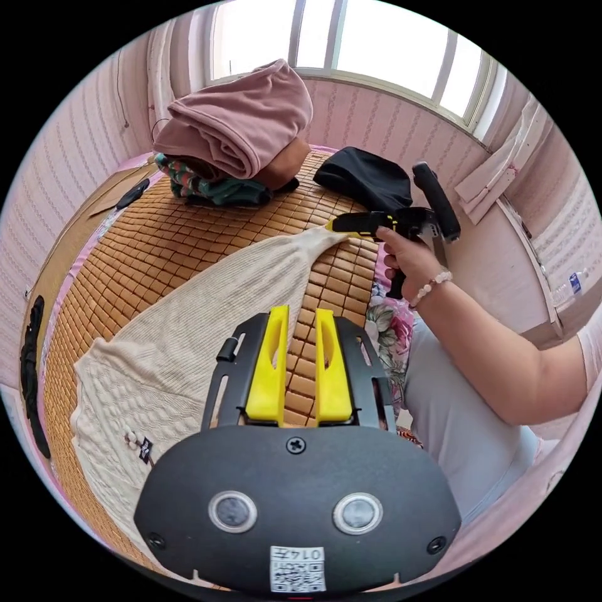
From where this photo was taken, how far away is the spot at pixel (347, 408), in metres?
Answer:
Around 0.062 metres.
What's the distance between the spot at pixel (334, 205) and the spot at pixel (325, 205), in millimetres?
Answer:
Around 25 millimetres.
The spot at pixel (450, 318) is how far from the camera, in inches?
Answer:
Around 7.3 inches.
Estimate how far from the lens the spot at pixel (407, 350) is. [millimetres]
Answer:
Around 274 millimetres.
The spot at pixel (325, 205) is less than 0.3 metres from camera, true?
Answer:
No.
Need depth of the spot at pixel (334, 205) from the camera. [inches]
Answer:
Around 16.1 inches.
